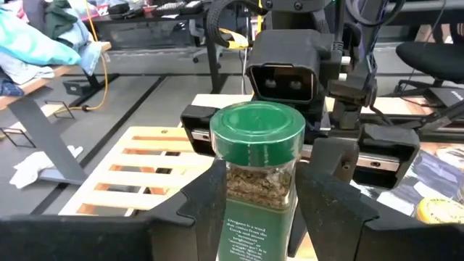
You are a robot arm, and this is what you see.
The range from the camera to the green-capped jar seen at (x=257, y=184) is 4.1 inches.
